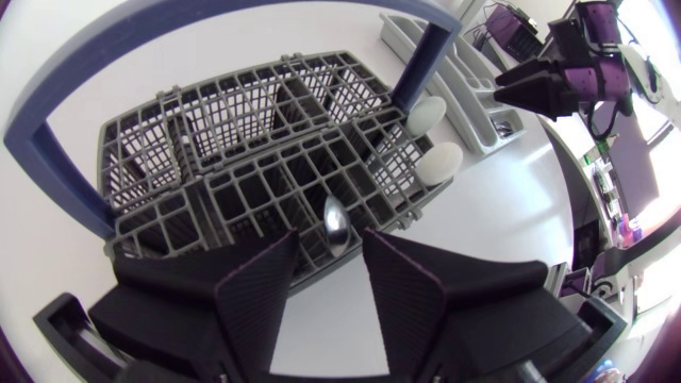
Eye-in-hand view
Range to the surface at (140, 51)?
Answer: It's roughly 28.8 centimeters from the lens.
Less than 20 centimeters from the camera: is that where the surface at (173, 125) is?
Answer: yes
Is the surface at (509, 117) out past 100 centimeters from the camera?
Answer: no
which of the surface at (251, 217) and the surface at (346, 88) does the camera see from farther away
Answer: My answer is the surface at (346, 88).
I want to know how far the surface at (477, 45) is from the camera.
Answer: Its depth is about 104.9 centimeters.
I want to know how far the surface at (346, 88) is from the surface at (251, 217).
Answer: roughly 11.9 centimeters
